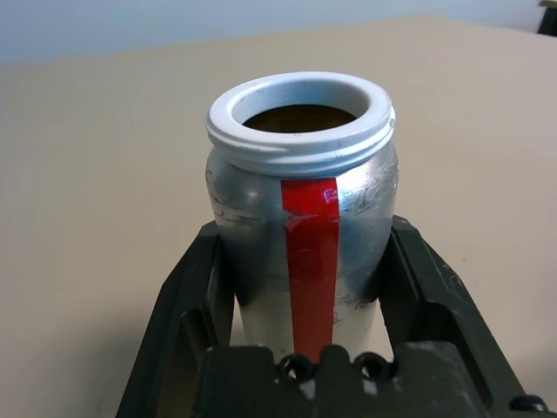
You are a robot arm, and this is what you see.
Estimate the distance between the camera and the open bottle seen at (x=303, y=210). ~78 mm
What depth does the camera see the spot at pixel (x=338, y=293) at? ~94 mm
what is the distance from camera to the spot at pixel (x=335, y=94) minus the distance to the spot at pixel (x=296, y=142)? ~23 mm
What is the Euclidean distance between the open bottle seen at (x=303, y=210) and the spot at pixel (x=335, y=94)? ~39 mm
